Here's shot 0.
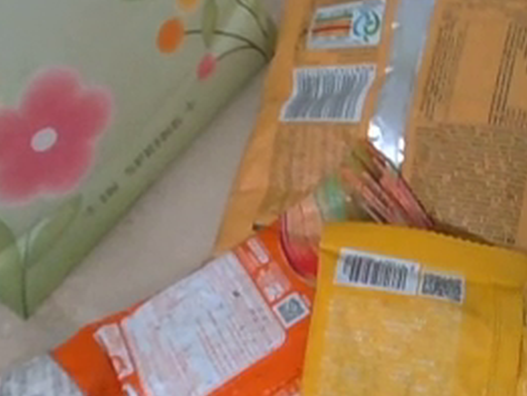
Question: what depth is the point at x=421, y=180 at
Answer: 0.342 metres

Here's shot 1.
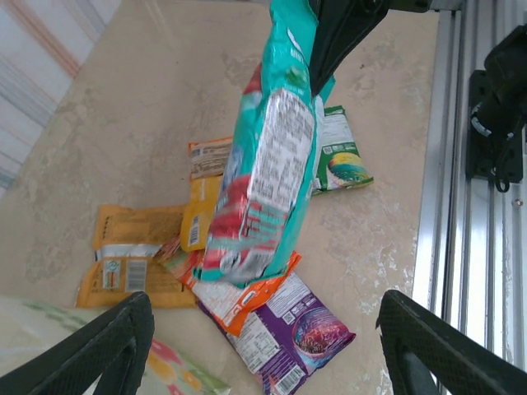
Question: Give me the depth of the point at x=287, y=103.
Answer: 0.165 metres

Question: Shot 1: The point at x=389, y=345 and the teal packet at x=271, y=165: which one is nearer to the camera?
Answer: the point at x=389, y=345

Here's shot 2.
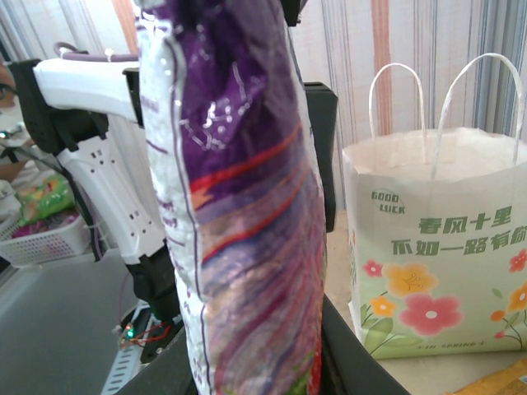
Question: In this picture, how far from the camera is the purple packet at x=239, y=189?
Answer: 0.055 metres

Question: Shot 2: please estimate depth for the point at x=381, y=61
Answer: 0.721 metres

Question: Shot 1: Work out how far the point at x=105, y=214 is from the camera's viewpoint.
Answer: 0.489 metres

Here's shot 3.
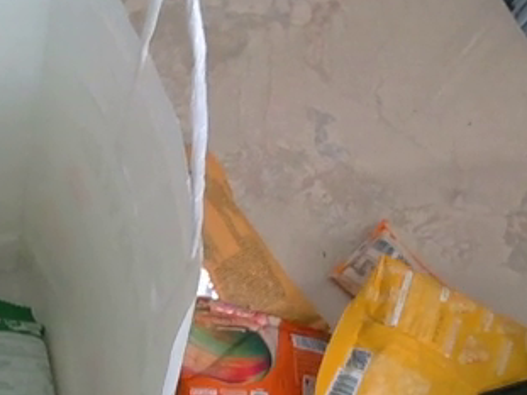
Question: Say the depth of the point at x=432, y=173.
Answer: 0.647 metres

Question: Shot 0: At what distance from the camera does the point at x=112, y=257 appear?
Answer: 0.411 metres

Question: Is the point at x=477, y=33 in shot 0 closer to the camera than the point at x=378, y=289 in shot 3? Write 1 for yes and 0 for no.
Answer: 1

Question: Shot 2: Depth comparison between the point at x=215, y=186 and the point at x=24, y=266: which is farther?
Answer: the point at x=24, y=266

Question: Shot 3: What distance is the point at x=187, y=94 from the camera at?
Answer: 0.581 metres

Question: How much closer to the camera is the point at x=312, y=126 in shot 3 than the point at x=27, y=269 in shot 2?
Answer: 0.240 metres

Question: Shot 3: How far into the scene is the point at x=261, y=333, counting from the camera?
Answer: 0.450 metres

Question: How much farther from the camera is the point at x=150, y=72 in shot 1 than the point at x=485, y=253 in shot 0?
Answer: 0.338 metres

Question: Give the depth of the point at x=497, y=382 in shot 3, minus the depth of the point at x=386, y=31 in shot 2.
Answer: -0.272 metres

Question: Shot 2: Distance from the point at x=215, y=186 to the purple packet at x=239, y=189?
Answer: 0.004 metres

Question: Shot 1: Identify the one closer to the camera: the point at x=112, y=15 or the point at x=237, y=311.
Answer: the point at x=237, y=311

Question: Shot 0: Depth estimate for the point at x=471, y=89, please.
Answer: 0.340 metres

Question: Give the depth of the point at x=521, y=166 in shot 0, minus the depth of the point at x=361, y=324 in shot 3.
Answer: -0.109 metres

